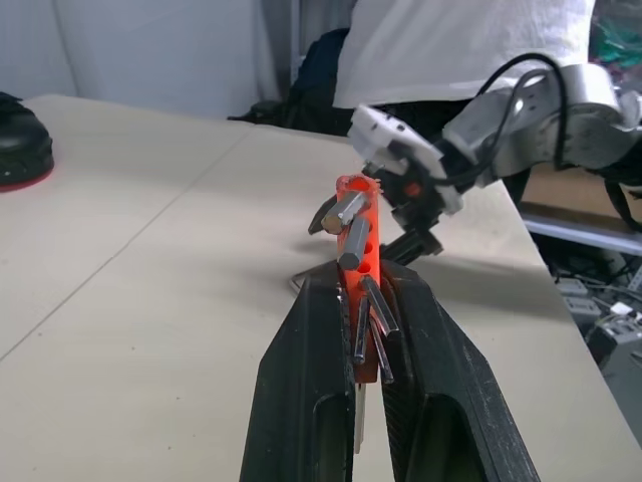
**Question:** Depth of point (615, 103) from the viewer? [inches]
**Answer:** 10.2 in

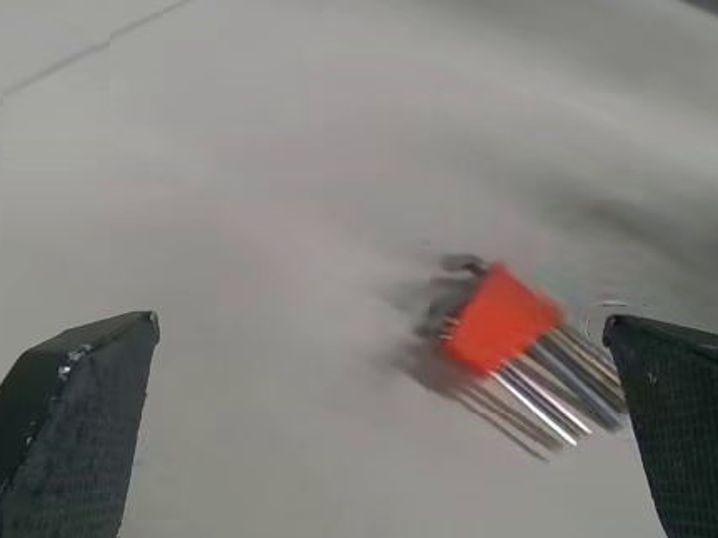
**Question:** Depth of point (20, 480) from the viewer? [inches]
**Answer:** 2.3 in

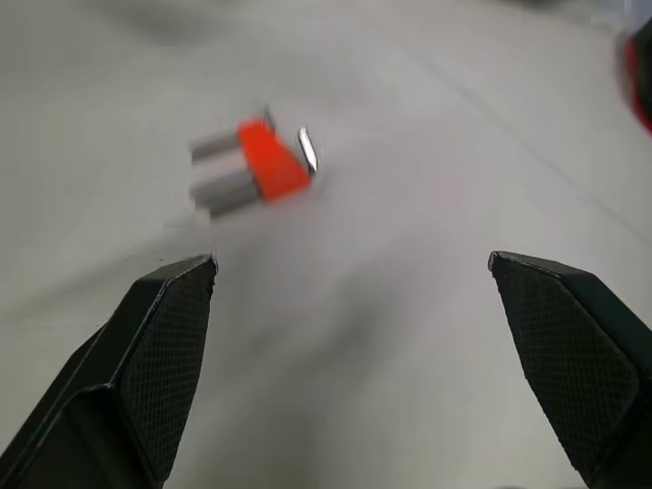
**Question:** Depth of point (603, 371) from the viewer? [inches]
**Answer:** 2.5 in

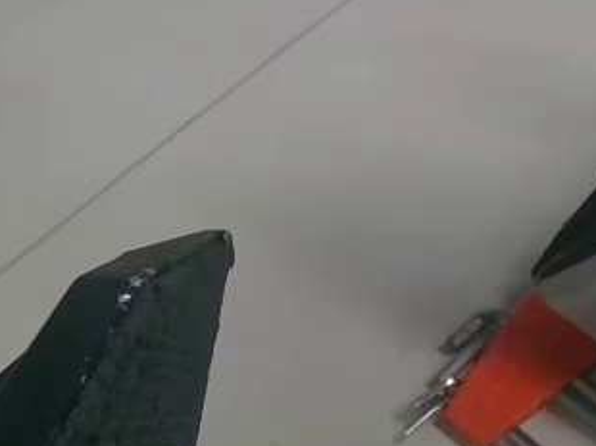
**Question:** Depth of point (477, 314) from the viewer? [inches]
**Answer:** 9.0 in

